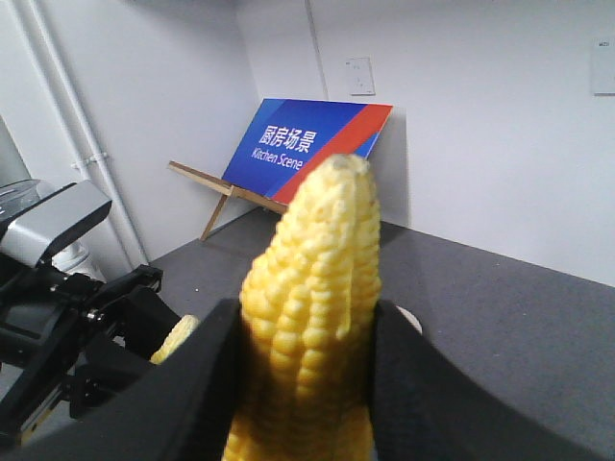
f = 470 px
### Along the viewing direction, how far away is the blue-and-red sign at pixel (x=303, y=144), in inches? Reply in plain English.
The blue-and-red sign at pixel (x=303, y=144) appears at a camera distance of 48.3 inches.

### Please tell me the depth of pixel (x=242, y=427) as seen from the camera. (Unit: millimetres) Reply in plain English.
The depth of pixel (x=242, y=427) is 107 millimetres.

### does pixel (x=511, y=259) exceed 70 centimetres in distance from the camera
Yes

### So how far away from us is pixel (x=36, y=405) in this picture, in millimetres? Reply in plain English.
From where the picture was taken, pixel (x=36, y=405) is about 256 millimetres away.

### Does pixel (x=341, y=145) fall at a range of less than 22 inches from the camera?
No

